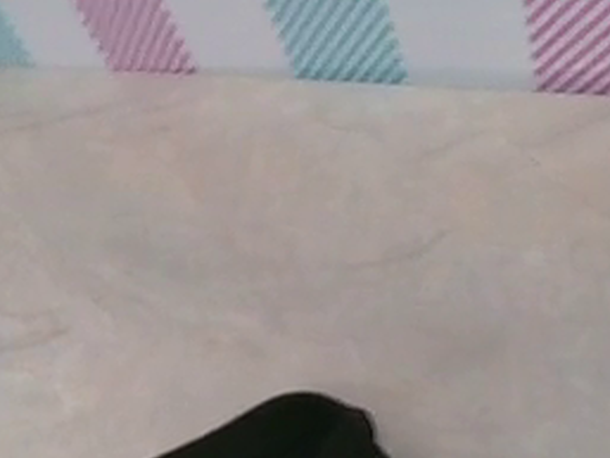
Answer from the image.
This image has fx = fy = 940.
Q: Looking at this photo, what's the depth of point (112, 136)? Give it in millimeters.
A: Approximately 711 millimeters.
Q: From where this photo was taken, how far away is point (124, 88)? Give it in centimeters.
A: Approximately 75.1 centimeters.
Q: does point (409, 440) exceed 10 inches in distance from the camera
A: Yep.
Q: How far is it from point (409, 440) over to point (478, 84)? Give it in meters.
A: Approximately 0.261 meters.
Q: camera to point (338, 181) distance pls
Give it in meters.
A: Approximately 0.597 meters.
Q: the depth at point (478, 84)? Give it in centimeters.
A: Approximately 61.9 centimeters.
